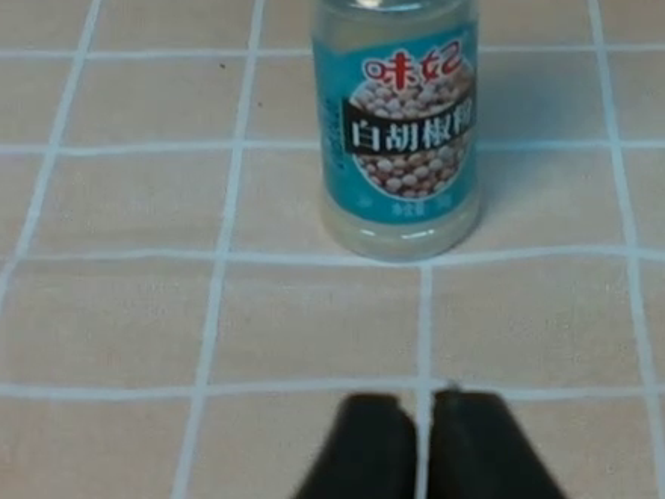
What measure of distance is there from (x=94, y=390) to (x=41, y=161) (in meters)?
0.08

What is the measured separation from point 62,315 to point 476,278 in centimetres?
9.5

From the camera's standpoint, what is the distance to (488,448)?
0.338 ft

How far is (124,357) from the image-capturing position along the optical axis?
30.5 cm

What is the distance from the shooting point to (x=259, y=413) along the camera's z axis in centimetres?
29.2

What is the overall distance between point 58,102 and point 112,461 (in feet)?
0.40

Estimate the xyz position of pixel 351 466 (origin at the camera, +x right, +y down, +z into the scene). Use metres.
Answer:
(0.001, 0.016, 0.101)

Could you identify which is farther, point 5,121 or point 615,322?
point 5,121

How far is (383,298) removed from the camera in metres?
0.31

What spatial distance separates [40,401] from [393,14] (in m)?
0.11

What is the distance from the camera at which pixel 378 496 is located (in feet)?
0.31

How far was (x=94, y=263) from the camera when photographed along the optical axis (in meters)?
0.33

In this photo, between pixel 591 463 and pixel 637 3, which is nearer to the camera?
pixel 591 463

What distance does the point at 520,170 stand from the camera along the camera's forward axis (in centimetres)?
34.0

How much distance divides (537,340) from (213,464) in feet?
0.25

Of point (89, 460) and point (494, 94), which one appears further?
point (494, 94)

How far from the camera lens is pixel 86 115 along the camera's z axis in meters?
0.36

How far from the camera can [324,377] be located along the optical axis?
0.30 metres

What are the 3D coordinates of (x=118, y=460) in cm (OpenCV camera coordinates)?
(-4.4, 4.3, 28.6)

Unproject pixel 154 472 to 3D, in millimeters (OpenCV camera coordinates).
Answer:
(-36, 45, 283)

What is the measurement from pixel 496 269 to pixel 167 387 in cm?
8.0
